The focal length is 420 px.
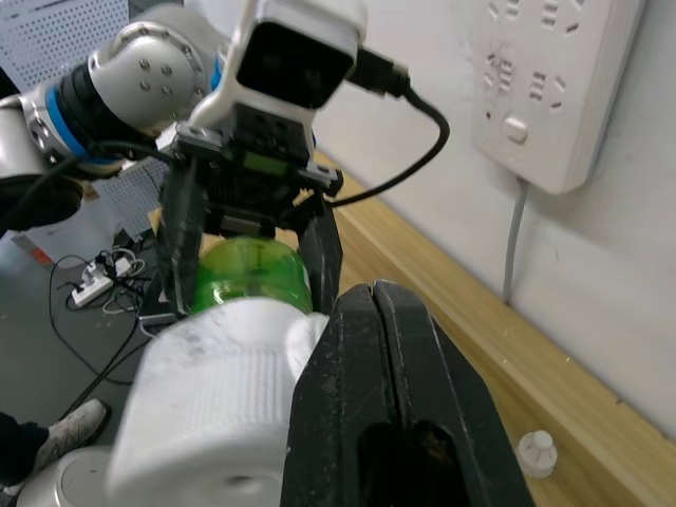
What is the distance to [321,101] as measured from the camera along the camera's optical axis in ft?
0.600

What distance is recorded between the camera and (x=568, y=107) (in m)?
0.232

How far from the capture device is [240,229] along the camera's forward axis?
0.640 ft

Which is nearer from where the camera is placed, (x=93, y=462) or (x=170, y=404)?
(x=170, y=404)

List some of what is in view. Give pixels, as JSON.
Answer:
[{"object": "small clear cap", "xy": [537, 453]}]

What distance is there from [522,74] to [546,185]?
0.240 feet

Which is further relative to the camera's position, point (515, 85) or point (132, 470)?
point (515, 85)

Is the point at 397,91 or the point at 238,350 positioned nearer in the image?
the point at 238,350

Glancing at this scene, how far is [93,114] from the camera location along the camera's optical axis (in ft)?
0.819

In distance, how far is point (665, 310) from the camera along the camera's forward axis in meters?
0.281

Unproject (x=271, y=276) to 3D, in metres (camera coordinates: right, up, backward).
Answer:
(-0.023, -0.008, -0.144)

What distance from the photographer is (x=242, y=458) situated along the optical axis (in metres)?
0.077

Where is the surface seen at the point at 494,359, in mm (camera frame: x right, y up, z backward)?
(143, -98, -374)

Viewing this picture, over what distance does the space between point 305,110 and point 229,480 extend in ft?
0.505

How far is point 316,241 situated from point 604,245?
23.8cm

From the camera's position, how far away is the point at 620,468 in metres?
0.301

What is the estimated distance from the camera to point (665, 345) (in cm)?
29.8
